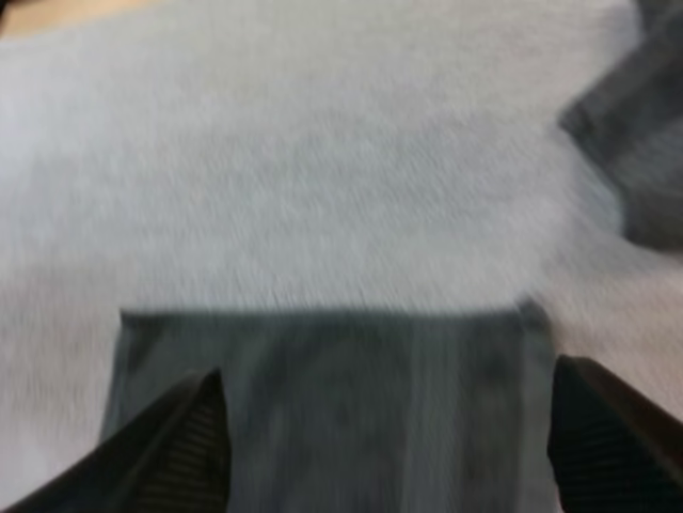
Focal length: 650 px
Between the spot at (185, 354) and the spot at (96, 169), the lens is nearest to the spot at (185, 354).
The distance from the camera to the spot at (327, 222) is 384 millimeters.
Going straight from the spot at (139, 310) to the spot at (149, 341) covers 26 millimeters.
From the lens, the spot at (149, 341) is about 424 millimeters away.
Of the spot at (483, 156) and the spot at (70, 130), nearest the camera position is the spot at (483, 156).
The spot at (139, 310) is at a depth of 437 millimeters.
